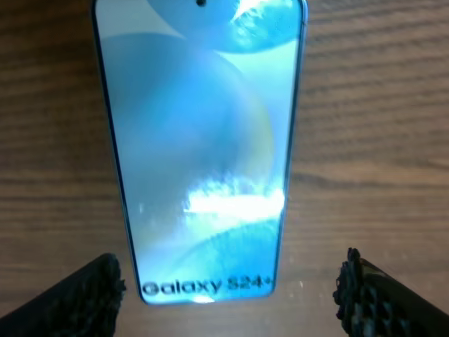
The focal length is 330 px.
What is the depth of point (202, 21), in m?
0.113
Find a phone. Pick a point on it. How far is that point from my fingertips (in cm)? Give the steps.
Where the fingertips would meet: at (233, 272), depth ≈ 9.5 cm
Phone: at (199, 43), depth ≈ 11.6 cm
Ahead = object depth − fingertip depth = 11.6 − 9.5 = 2.1 cm
Right of the fingertips ≈ -1.2 cm
Down from the fingertips ≈ -7.5 cm
Straight-line distance = √(ahead² + right² + down²) = √(2.1² + (-1.2)² + (-7.5)²) = 7.9 cm
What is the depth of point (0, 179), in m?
0.142
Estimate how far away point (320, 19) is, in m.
0.127
